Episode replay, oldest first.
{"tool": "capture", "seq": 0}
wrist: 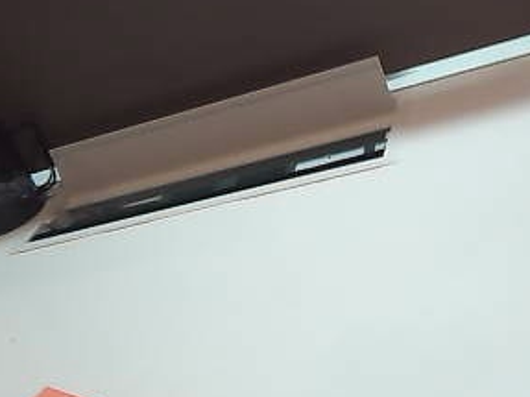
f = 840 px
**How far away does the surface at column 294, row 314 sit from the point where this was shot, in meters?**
0.55 metres.

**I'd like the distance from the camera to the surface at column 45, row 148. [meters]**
0.92 metres.

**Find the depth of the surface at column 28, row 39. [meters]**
0.85 metres.

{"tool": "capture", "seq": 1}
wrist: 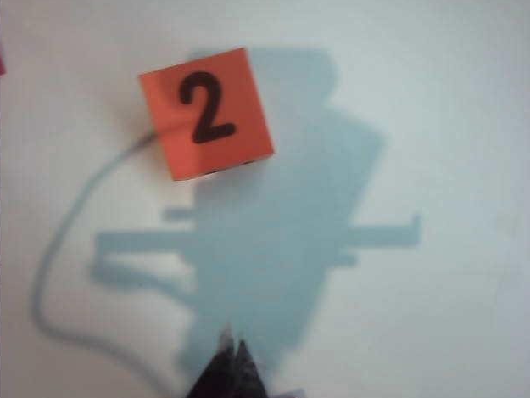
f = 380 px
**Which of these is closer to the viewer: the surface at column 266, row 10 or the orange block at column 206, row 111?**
The orange block at column 206, row 111.

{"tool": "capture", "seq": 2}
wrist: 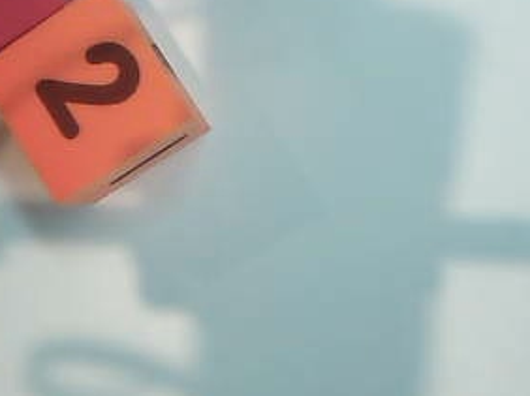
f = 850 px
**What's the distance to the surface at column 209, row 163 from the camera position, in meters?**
0.30 metres.

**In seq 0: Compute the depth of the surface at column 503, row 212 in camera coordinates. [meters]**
0.55 metres.

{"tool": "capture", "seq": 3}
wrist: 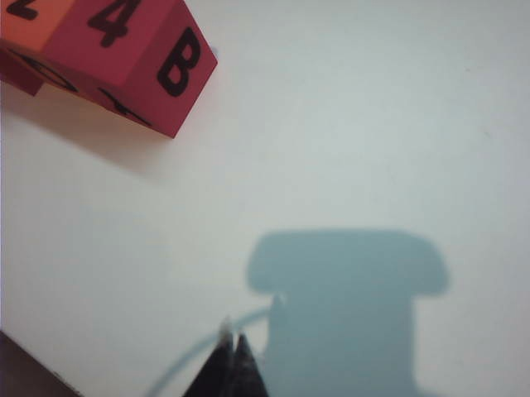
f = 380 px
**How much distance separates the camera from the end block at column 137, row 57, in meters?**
0.16 metres.

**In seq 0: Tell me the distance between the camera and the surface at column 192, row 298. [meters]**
0.62 metres.

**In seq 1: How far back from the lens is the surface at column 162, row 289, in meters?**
0.23 metres.

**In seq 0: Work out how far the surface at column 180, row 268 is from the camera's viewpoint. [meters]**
0.67 metres.

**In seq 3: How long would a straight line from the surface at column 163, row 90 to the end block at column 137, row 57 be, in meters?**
0.02 metres.

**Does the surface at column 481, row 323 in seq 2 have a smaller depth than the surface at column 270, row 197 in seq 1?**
No.

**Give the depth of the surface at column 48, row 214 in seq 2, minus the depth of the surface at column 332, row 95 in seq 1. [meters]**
0.07 metres.

